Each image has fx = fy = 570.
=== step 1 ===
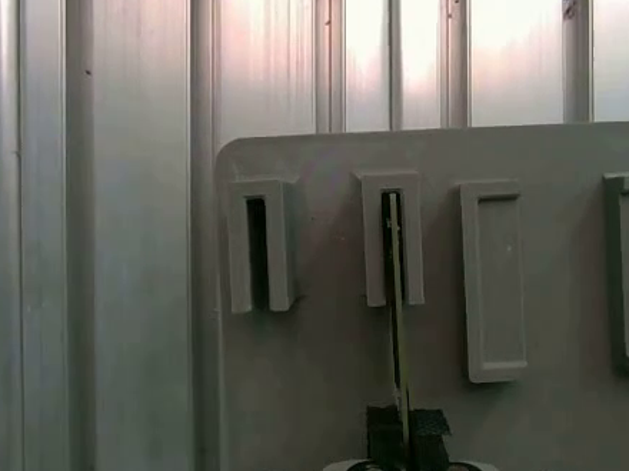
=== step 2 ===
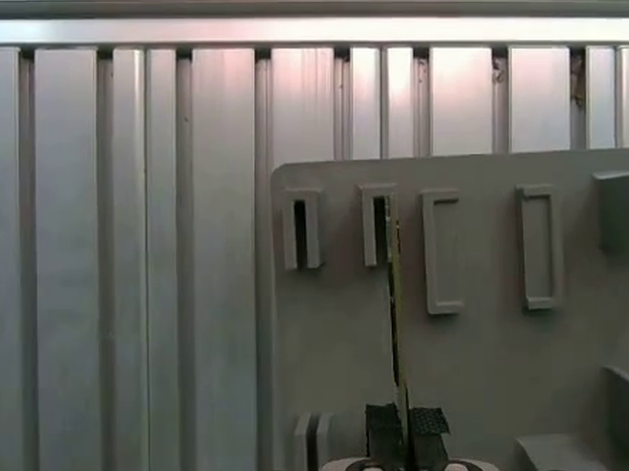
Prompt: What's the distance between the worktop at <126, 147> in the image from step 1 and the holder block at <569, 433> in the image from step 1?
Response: 165 millimeters

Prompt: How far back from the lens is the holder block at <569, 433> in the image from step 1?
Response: 170 millimeters

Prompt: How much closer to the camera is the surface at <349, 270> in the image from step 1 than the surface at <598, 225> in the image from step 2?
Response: 93 millimeters

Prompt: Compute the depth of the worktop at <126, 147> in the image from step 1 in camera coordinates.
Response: 184 millimeters

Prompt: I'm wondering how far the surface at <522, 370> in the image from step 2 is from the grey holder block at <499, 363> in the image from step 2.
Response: 12 millimeters

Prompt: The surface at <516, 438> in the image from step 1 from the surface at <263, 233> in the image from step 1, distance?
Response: 100 millimeters

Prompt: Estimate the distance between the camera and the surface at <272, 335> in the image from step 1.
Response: 176 millimeters

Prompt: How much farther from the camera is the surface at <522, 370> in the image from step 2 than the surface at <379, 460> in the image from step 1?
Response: 151 millimeters

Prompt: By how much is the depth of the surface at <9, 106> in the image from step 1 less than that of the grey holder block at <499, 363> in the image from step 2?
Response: 86 millimeters

